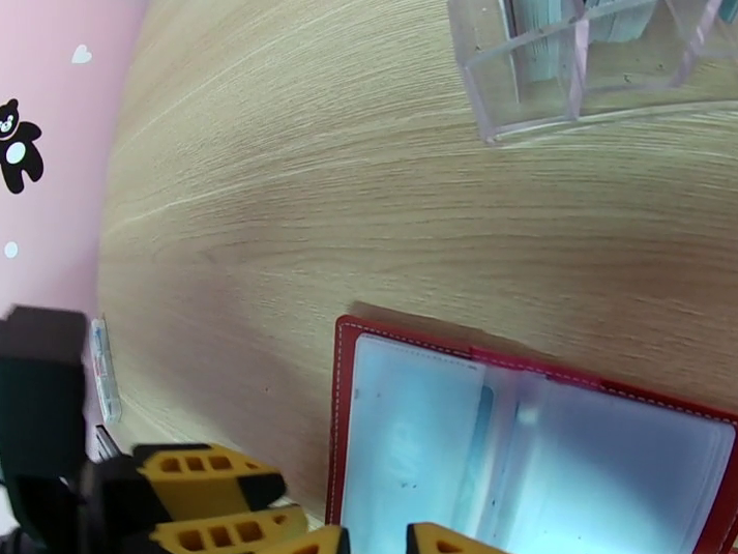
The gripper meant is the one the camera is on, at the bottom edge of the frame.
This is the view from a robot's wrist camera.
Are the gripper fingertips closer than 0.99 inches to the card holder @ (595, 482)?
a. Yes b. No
b
